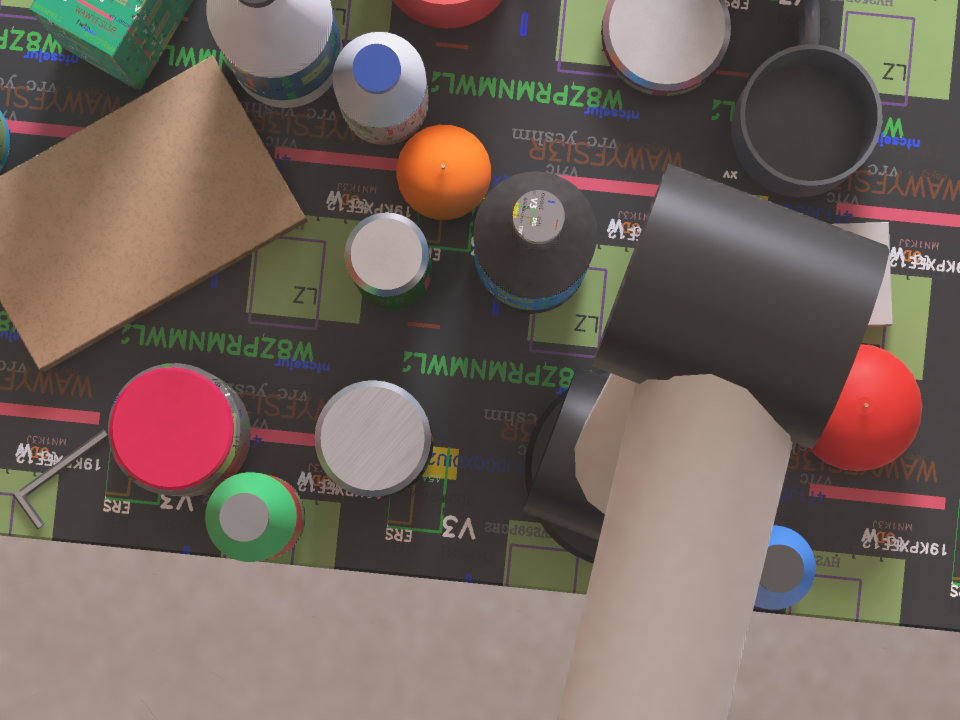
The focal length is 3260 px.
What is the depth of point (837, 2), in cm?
219.4
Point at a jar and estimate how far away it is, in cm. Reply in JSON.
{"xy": [178, 430], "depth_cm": 206.1}
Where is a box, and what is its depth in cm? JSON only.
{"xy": [135, 213], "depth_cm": 216.2}
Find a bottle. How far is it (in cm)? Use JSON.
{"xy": [534, 241], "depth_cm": 188.6}
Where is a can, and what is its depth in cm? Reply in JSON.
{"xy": [388, 260], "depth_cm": 205.2}
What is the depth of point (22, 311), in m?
2.16
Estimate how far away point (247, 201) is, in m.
2.16
